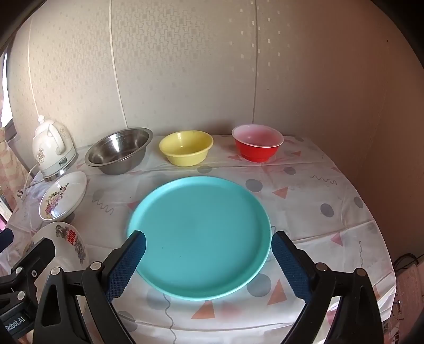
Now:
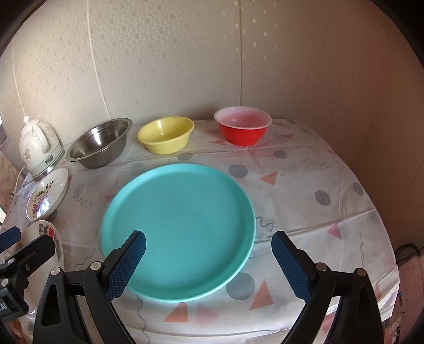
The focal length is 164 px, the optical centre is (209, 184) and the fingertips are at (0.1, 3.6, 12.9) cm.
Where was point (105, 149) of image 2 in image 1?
[127, 157]
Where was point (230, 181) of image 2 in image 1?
[247, 194]
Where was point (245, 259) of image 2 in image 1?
[263, 262]
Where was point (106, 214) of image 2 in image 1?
[130, 220]
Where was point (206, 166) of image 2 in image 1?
[224, 179]
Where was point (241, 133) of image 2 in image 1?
[256, 151]
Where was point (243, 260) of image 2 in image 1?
[261, 263]
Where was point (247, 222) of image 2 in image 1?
[263, 230]
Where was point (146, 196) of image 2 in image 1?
[170, 205]
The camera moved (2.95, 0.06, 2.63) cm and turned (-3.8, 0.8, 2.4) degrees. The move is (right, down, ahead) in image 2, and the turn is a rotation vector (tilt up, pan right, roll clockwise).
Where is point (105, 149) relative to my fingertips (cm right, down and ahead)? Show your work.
Same point in image 1: (127, 157)
Lens distortion: too large to triangulate
Depth ≈ 25.3 cm
Right of the camera ≈ -19.2 cm
Down from the camera ≈ -6.6 cm
Offset = (right, down, depth) - fingertips = (-19.2, -6.6, 25.3) - (0.1, 3.6, 12.9) = (-19.3, -10.2, 12.4) cm
Would closing now pinch that exact spot? no
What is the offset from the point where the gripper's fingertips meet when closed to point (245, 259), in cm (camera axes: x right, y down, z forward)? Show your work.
Same point in image 1: (263, 262)
Lens distortion: too large to triangulate
Depth ≈ 15.7 cm
Right of the camera ≈ 3.8 cm
Down from the camera ≈ 7.8 cm
Offset = (right, down, depth) - fingertips = (3.8, 7.8, 15.7) - (0.1, 3.6, 12.9) = (3.7, 4.2, 2.8) cm
Would closing now pinch that exact spot? no
